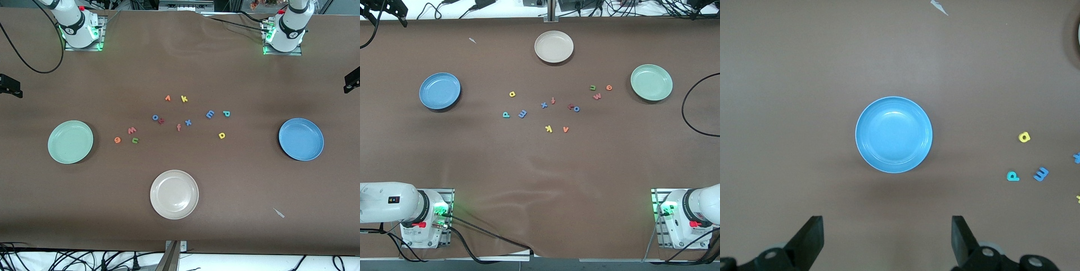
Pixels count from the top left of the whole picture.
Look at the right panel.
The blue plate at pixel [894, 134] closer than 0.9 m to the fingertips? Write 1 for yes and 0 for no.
1

